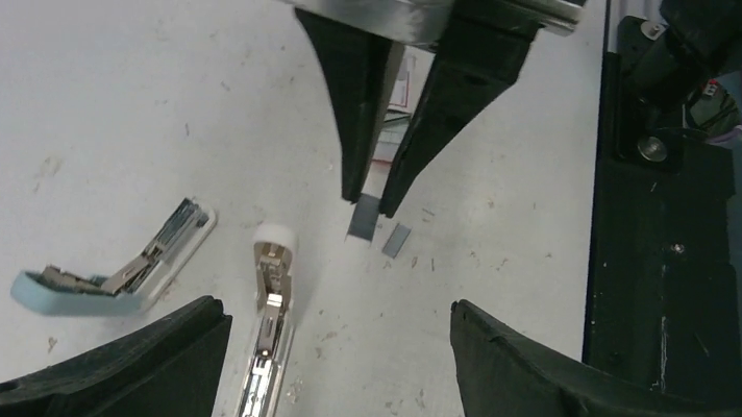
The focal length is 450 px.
What's the fingertip-to-target distance if the target is the metal rail seen at (266, 344)? Tell me briefly. -> The metal rail seen at (266, 344) is 21.2 cm away.
